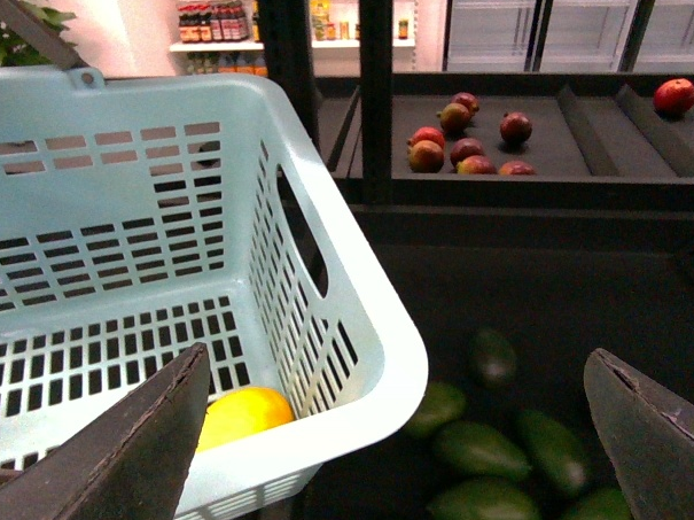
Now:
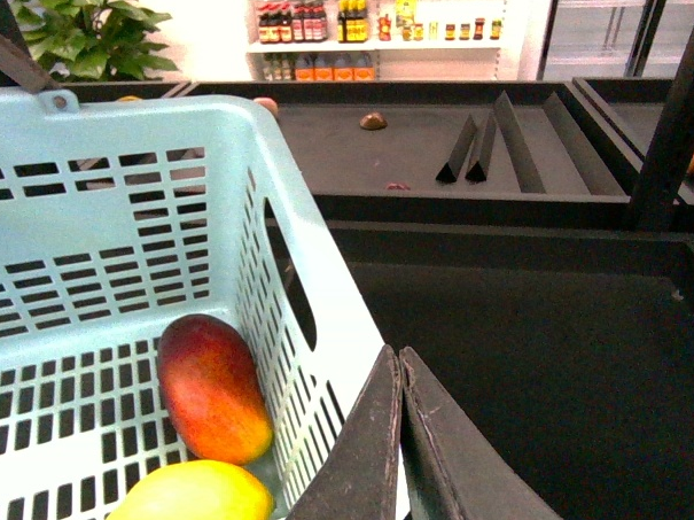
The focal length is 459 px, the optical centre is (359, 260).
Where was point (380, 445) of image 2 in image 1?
on the gripper
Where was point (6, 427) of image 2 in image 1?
[40, 385]
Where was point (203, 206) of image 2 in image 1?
[218, 179]
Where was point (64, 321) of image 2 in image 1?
[90, 290]
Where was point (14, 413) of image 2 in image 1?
[46, 373]
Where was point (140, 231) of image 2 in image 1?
[160, 202]
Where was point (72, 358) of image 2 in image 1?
[98, 325]
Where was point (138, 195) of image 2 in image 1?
[158, 168]
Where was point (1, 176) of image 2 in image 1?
[34, 148]
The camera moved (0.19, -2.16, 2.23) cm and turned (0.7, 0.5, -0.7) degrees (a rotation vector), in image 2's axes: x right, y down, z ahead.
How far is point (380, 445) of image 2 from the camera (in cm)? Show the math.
In image 1: it moves with the camera, so can't triangulate
Estimated depth ≈ 6.9 cm
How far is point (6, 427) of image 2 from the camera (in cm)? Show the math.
In image 1: (40, 385)
Lens distortion: small
Without the rotation = (40, 385) rotated by (-0.7, -0.5, 0.7) degrees = (31, 388)
Parallax in y = 388 - 427 = -39 px
Pixels from centre = 388 - 260 = 128 px
Depth = (focal length · move down - pixels from centre · move ahead) / parallax = (459 · (-2.16) - 128 · 2.23) / (-39) = (-991.44 - 285.44) / (-39) = -1276.88 / (-39) = 32.7 cm
